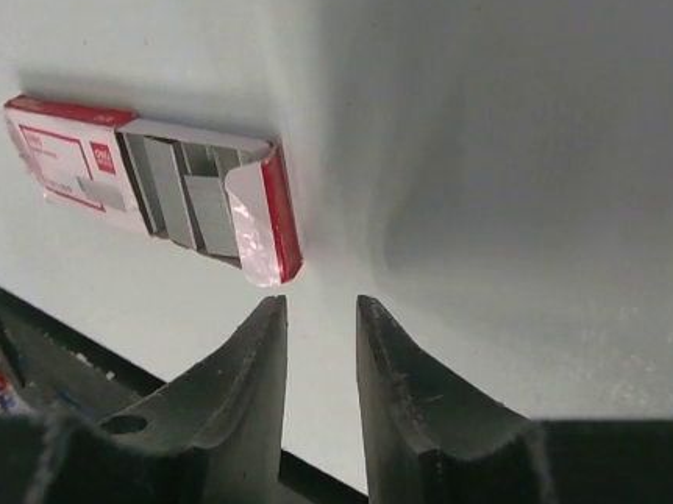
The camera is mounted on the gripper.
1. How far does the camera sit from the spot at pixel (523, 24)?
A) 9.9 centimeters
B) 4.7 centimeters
A
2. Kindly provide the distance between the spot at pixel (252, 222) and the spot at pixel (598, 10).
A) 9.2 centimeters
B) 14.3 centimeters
A
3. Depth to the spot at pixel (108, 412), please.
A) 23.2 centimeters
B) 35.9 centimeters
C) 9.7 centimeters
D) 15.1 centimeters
B
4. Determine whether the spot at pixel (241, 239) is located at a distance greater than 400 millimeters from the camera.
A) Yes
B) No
B
